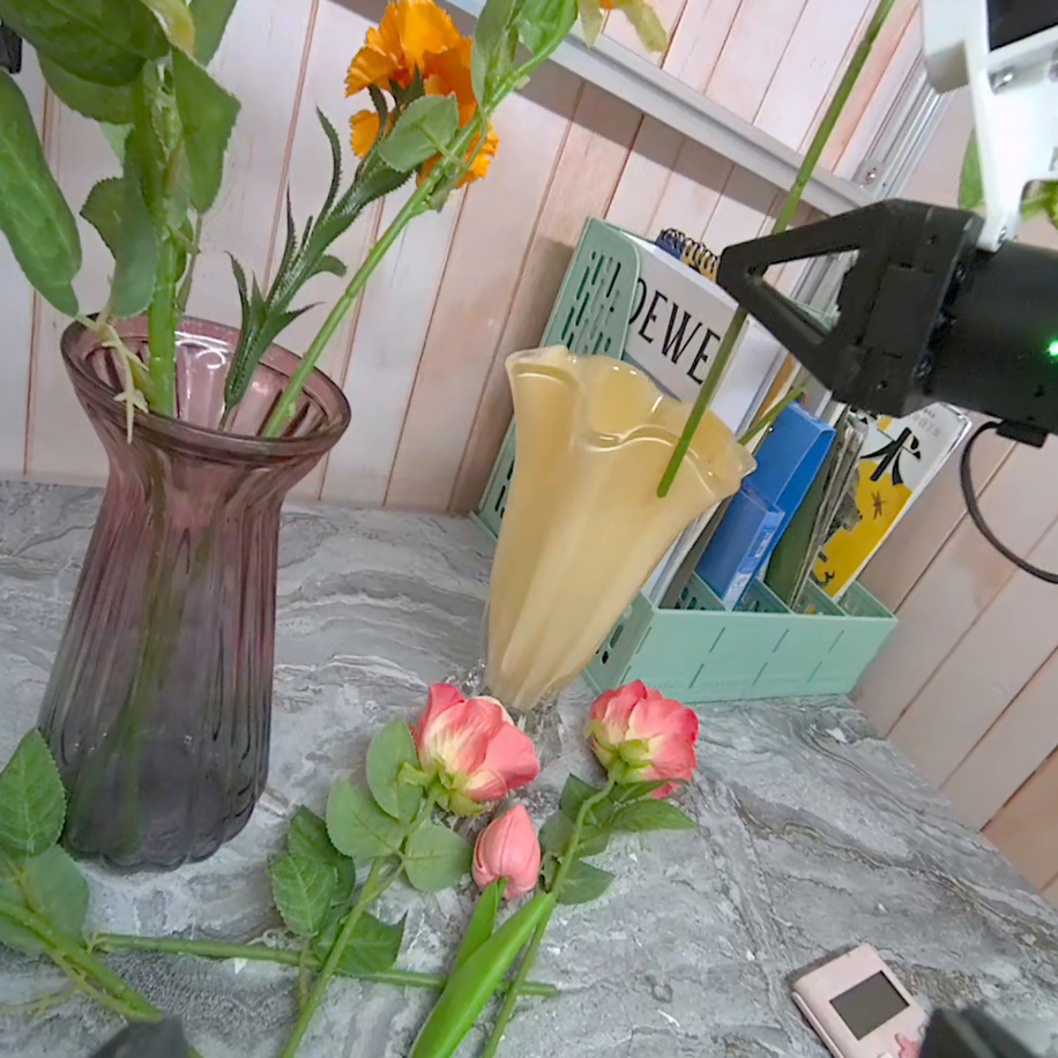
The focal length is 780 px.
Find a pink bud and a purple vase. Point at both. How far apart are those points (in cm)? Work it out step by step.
Pink bud: pixel (638, 722), depth ≈ 50.7 cm
Purple vase: pixel (161, 679), depth ≈ 31.0 cm
Offset across the image ≈ 21.6 cm
Depth offset = 50.7 - 31.0 = 19.7 cm
Distance = √(offset across the image² + depth offset²) = √(21.6² + 19.7²) = 29.2 cm
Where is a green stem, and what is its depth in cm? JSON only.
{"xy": [384, 871], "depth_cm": 39.9}
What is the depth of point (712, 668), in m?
0.63
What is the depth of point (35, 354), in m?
0.54
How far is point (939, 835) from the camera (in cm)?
63.6
